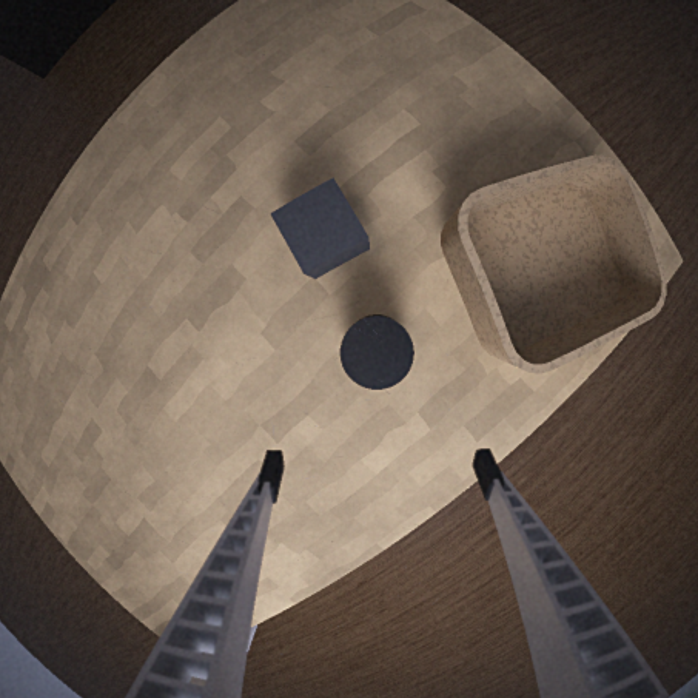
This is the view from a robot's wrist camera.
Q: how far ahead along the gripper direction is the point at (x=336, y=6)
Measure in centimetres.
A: roughly 26.7 centimetres
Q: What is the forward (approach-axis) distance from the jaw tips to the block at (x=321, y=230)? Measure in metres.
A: roughly 0.146 metres
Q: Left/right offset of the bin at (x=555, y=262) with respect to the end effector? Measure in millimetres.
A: 161 millimetres to the right
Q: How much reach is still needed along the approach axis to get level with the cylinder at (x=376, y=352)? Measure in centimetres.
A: roughly 12.0 centimetres
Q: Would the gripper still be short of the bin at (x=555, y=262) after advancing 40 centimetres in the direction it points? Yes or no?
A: no
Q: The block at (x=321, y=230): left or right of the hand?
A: left
